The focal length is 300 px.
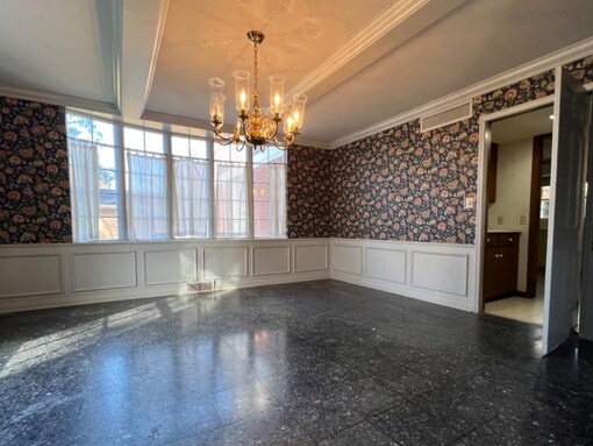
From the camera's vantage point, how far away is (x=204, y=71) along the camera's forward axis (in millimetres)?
3363

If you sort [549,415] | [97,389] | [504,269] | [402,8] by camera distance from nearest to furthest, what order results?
[549,415] → [97,389] → [402,8] → [504,269]

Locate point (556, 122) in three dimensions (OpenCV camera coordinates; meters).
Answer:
(2.01, -0.76, 2.36)

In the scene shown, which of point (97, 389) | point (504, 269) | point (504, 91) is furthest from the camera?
point (504, 269)

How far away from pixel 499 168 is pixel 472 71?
2329 millimetres

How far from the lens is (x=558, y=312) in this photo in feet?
8.36

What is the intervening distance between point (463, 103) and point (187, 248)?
4.42 metres

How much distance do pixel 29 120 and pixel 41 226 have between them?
134 cm

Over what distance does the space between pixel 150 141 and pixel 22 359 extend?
3355mm

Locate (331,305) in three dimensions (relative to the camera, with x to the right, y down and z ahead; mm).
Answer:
(480, 1141, 3992)

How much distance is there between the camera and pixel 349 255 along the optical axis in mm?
5679

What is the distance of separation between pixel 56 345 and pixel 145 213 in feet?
7.72

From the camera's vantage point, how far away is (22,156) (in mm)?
3850

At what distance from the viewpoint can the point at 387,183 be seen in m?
4.92

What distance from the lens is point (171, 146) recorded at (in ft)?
16.1

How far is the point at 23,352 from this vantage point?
2.50 metres

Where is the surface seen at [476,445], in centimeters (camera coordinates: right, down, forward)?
(89, 110, 140)

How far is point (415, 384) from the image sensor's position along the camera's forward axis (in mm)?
1961

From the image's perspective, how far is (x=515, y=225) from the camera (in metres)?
4.85

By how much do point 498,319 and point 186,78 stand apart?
14.8ft

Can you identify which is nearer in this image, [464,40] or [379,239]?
[464,40]

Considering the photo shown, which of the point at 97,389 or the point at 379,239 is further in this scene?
the point at 379,239
